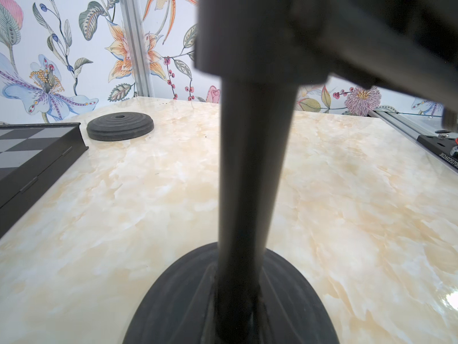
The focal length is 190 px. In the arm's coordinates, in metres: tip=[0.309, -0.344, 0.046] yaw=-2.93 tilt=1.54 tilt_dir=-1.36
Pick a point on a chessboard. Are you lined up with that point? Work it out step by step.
Chessboard: pixel (16, 158)
Spot straight below the gripper: (234, 324)
Error right in the image: about -0.222 m
Error up in the image: about 0.115 m
Image right, in the arm's axes = (cos(yaw), sin(yaw)) = (cos(-2.93), sin(-2.93)) = (-0.978, -0.210)
Image up, in the arm's axes = (-sin(yaw), cos(yaw)) = (0.210, -0.978)
Move = error right * image right + error up * image up = -0.222 * (-0.978, -0.210) + 0.115 * (0.210, -0.978) = (0.241, -0.066) m
New position = tip + move = (0.309, -0.344) + (0.241, -0.066) = (0.550, -0.410) m
Length of the move = sqrt(0.241^2 + (-0.066)^2) = 0.250 m
Lined up (within 0.02 m)? 0.250 >= 0.02, so no
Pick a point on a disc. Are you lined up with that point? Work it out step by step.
Disc: pixel (121, 125)
Spot straight below the gripper: (234, 324)
Error right in the image: about -0.201 m
Error up in the image: about 0.270 m
Image right, in the arm's axes = (cos(yaw), sin(yaw)) = (cos(-2.93), sin(-2.93)) = (-0.978, -0.210)
Image up, in the arm's axes = (-sin(yaw), cos(yaw)) = (0.210, -0.978)
Move = error right * image right + error up * image up = -0.201 * (-0.978, -0.210) + 0.270 * (0.210, -0.978) = (0.253, -0.222) m
New position = tip + move = (0.309, -0.344) + (0.253, -0.222) = (0.562, -0.566) m
Length of the move = sqrt(0.253^2 + (-0.222)^2) = 0.337 m
Lined up (within 0.02 m)? 0.337 >= 0.02, so no
